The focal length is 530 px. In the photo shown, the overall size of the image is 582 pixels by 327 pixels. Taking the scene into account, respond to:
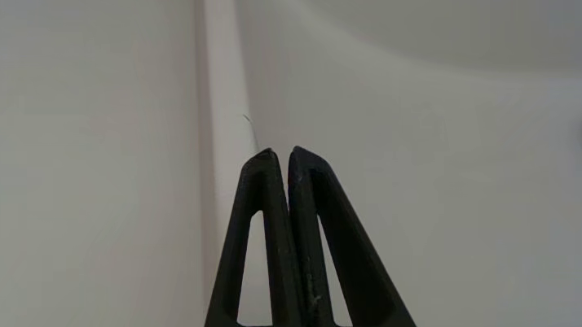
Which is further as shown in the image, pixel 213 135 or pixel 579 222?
pixel 579 222

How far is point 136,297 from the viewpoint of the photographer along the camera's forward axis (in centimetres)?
22.1

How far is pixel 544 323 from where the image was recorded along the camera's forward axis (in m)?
0.302

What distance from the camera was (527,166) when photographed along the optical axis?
38.5cm

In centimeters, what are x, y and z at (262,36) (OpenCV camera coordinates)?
(-2.0, -8.6, 36.1)

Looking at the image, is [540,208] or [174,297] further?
[540,208]

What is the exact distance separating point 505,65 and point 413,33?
0.082 meters

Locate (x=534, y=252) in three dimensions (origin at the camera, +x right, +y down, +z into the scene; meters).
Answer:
(0.147, 0.055, 0.335)

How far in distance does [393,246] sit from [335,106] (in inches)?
4.41

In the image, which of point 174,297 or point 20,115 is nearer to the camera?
point 174,297

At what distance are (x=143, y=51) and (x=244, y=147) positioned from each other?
179 mm

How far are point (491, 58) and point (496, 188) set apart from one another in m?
0.121

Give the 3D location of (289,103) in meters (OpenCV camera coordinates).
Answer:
(-0.002, -0.040, 0.358)

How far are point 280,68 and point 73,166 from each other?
158 millimetres

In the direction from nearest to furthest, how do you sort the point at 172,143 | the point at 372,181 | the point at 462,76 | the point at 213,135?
1. the point at 213,135
2. the point at 172,143
3. the point at 372,181
4. the point at 462,76

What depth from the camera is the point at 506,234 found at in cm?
34.2

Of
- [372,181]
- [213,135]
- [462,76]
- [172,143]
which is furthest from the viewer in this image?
[462,76]

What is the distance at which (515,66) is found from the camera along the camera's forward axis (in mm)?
440

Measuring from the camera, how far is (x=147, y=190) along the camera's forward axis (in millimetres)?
261

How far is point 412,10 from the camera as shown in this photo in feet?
1.333

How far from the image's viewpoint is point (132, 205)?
0.254m

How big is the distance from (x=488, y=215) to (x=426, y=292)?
0.077 metres

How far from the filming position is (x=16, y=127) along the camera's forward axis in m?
0.282
